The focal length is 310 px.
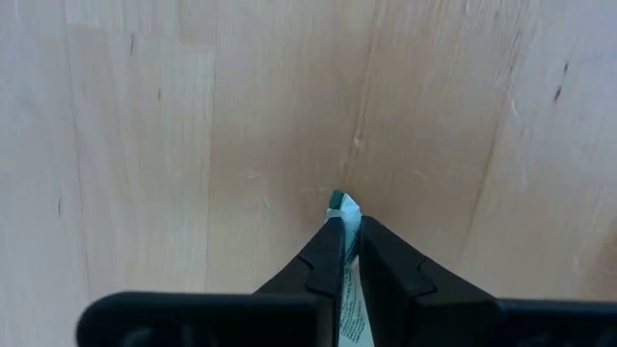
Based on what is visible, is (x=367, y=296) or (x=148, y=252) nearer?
(x=367, y=296)

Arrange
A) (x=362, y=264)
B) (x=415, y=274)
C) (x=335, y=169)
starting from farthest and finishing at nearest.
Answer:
(x=335, y=169) > (x=362, y=264) > (x=415, y=274)

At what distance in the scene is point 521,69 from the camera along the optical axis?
102mm

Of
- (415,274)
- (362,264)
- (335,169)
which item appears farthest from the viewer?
(335,169)

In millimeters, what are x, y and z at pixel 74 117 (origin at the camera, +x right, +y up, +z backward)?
(-83, 21, -108)

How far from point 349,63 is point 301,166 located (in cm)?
3.8

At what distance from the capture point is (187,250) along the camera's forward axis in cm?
11.9

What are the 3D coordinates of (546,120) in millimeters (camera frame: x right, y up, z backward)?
(80, 19, -106)

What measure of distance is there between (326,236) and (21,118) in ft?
0.374

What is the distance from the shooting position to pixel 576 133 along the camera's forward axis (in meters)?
0.107

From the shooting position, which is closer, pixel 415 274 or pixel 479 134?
pixel 415 274

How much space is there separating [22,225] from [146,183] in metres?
0.052

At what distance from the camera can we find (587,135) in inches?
4.20

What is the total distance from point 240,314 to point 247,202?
81mm

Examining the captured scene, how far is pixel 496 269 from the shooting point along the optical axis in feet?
0.390

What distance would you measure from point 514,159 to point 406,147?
3.9 cm

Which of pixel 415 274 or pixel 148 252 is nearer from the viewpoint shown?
pixel 415 274

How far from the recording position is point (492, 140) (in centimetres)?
10.8

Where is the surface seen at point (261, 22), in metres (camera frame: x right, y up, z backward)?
(-0.016, 0.050, -0.100)

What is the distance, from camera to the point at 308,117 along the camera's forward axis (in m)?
0.107

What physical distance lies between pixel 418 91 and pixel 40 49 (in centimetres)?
12.7

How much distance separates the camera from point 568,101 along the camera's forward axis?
0.104 metres

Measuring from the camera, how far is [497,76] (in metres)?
0.103
